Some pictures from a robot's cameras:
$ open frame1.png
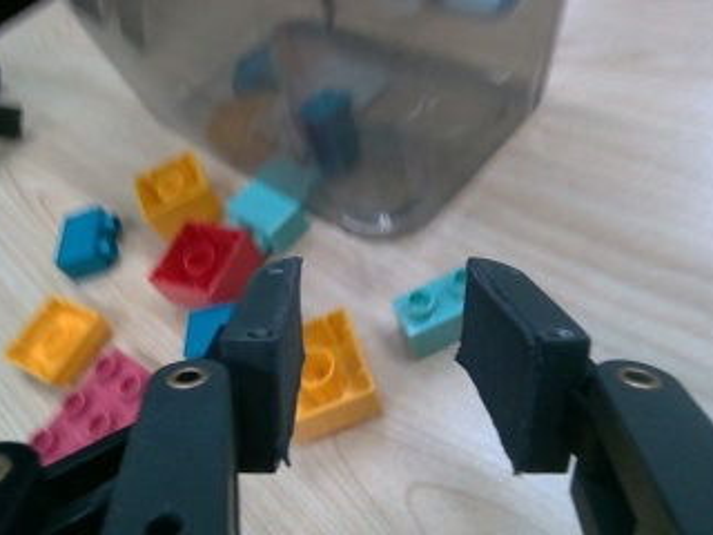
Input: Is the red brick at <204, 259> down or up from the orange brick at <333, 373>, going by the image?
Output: up
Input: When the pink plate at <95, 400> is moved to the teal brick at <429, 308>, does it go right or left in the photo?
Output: right
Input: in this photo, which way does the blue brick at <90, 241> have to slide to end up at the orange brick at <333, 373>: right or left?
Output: right
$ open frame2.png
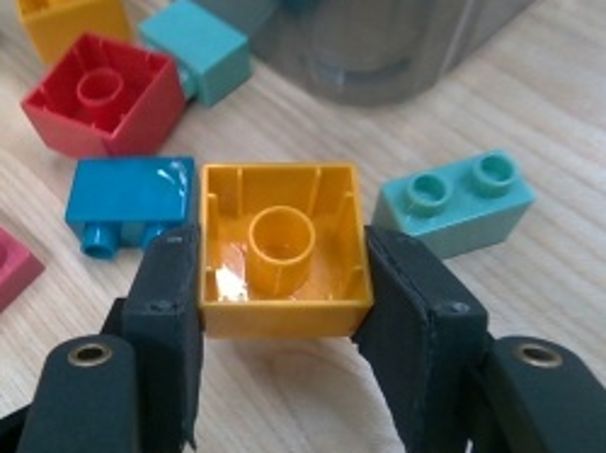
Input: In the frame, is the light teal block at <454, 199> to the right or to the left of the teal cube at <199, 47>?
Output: right
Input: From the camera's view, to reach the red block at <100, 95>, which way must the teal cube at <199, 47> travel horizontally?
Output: left
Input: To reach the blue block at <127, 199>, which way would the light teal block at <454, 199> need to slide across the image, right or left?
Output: left
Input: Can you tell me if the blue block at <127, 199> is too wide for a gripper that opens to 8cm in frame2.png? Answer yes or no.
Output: no
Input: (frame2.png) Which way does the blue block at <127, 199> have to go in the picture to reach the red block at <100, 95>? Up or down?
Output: up
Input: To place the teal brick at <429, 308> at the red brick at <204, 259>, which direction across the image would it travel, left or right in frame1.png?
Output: left
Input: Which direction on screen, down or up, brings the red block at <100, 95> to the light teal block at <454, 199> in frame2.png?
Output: down
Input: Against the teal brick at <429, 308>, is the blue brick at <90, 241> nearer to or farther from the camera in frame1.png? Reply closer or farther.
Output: farther
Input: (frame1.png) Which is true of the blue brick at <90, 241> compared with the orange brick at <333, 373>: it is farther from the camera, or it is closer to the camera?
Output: farther
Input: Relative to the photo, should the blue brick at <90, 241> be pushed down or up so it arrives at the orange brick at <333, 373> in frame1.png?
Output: down
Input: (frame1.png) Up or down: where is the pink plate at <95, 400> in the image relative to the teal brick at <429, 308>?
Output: down
